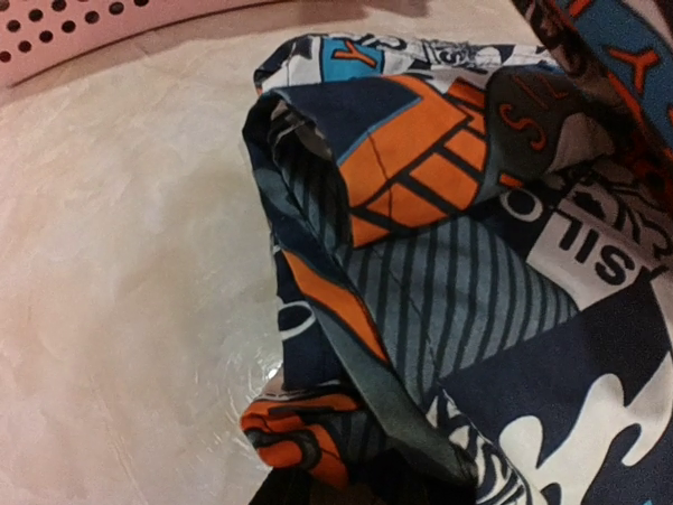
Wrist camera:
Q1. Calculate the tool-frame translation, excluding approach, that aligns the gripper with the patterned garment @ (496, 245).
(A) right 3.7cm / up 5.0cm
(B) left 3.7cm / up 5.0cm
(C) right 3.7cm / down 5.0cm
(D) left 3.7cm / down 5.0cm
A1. A

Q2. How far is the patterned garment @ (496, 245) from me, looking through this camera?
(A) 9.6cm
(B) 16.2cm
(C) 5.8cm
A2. A

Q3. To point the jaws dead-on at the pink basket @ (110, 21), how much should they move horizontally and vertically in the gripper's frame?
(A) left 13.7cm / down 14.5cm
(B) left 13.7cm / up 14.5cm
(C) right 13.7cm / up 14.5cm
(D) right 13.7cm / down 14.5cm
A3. B

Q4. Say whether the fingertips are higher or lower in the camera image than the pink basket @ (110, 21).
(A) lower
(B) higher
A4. A

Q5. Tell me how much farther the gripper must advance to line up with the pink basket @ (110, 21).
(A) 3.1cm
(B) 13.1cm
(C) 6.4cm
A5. B

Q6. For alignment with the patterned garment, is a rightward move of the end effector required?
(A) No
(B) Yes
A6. B

